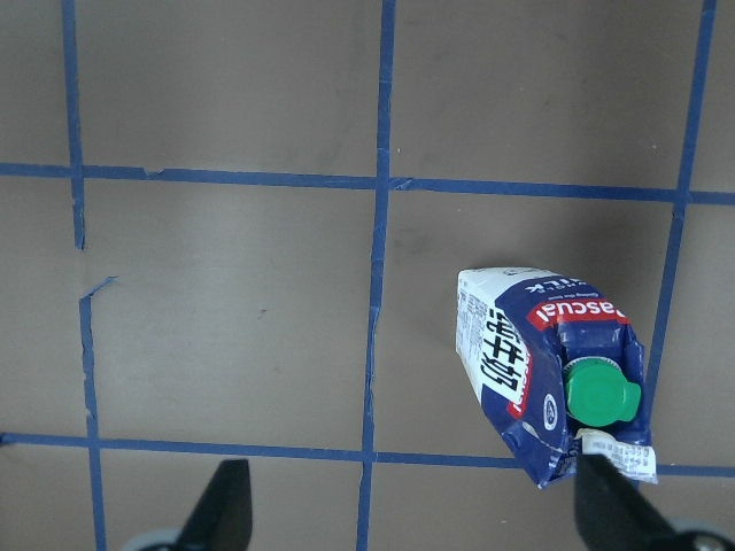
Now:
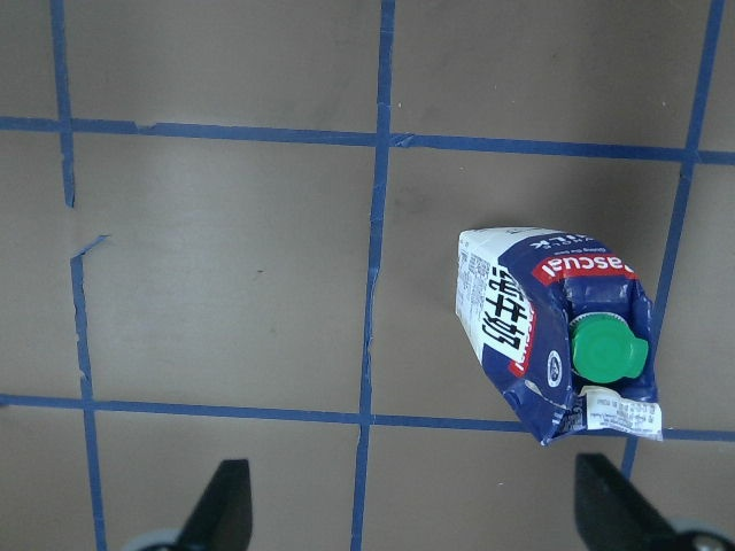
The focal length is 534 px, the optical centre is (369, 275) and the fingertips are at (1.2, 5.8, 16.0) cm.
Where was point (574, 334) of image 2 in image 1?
[568, 378]
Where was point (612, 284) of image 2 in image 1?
[604, 329]
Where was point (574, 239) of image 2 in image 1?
[568, 283]
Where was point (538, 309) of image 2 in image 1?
[533, 353]
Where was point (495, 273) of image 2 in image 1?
[492, 315]
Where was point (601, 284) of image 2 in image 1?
[593, 329]
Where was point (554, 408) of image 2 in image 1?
[550, 451]
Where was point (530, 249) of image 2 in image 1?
[525, 293]
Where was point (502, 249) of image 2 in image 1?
[499, 291]
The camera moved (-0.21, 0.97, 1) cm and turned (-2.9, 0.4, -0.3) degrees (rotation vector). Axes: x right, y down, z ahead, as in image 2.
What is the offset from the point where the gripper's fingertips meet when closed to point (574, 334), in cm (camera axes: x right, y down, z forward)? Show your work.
In image 1: (568, 378)
Lens distortion: small
Corrected for the turn = (568, 378) rotated by (2.9, -0.4, 0.3) degrees = (562, 351)
Disparity in y = 351 − 334 = 17 px
Pixels from centre = 351 − 275 = 76 px
Depth = (focal length × move down − pixels from centre × move ahead) / disparity = (534 × 0.97 − 76 × 1) / 17 = (517.98 − 76) / 17 = 441.98 / 17 = 26.0 cm
Right of the camera = (x − centre x) × depth / focal length = (574 − 369) × 26.0 / 534 = 10.0 cm
Down from the camera = (y − centre y) × depth / focal length = (334 − 275) × 26.0 / 534 = 2.9 cm
From the fingertips = (right, down, depth) − fingertips = (10.0, 2.9, 26.0) − (1.2, 5.8, 16.0) = (8.8, -2.9, 10.0) cm
Between the fingers? no
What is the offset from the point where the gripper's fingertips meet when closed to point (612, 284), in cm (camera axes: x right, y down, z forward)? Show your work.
In image 1: (604, 329)
Lens distortion: small
Corrected for the turn = (604, 329) rotated by (2.9, -0.4, 0.3) degrees = (598, 303)
Disparity in y = 303 − 284 = 19 px
Pixels from centre = 303 − 275 = 28 px
Depth = (focal length × move down − pixels from centre × move ahead) / disparity = (534 × 0.97 − 28 × 1) / 19 = (517.98 − 28) / 19 = 489.98 / 19 = 25.8 cm
Right of the camera = (x − centre x) × depth / focal length = (612 − 369) × 25.8 / 534 = 11.7 cm
Down from the camera = (y − centre y) × depth / focal length = (284 − 275) × 25.8 / 534 = 0.4 cm
From the fingertips = (right, down, depth) − fingertips = (11.7, 0.4, 25.8) − (1.2, 5.8, 16.0) = (10.5, -5.4, 9.8) cm
Between the fingers? no
